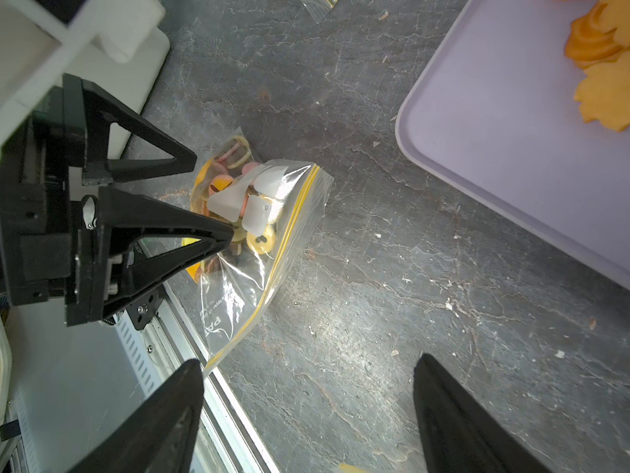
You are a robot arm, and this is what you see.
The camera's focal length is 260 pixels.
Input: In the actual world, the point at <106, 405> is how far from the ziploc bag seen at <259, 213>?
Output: 424 mm.
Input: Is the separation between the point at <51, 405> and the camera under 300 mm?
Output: No.
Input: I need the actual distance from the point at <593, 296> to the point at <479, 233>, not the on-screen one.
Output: 69 mm.
